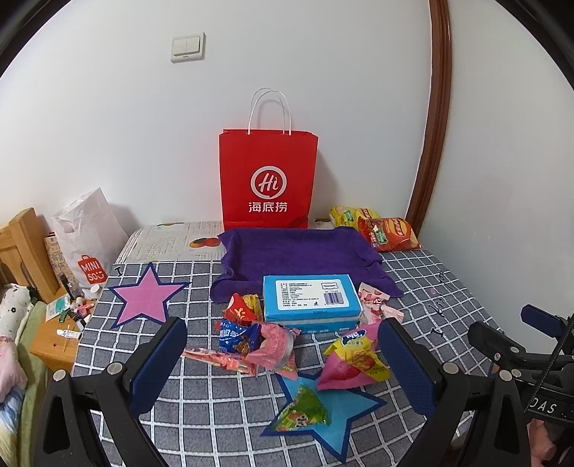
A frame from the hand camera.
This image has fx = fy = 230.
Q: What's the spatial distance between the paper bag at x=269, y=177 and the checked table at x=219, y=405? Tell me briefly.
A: They're about 46.5 cm apart.
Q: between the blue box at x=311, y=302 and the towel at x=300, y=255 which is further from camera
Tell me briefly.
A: The towel is farther.
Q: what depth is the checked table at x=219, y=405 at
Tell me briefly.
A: Approximately 22.7 cm.
